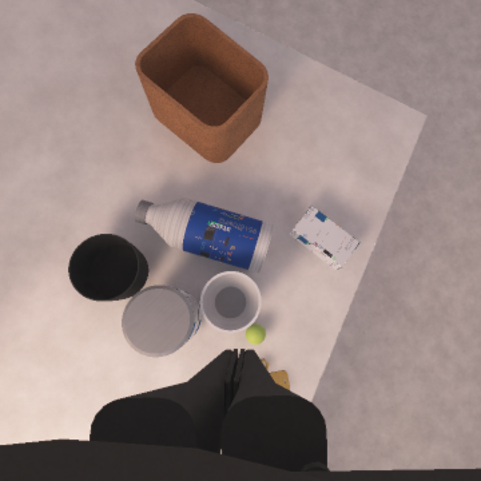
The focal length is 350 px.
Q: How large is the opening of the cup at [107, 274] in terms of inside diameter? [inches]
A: 3
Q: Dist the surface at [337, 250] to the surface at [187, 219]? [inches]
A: 8
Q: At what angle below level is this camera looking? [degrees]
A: 79
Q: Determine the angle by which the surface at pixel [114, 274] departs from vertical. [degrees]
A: 90
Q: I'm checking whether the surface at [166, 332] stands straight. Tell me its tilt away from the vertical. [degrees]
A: 90
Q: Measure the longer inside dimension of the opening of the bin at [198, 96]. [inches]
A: 5
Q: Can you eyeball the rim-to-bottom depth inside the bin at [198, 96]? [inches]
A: 4
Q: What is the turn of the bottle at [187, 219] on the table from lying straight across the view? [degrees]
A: 17
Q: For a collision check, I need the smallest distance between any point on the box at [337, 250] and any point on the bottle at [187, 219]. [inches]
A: 1
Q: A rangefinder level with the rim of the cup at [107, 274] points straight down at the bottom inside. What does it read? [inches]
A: 2
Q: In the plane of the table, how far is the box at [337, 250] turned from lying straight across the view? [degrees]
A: 38
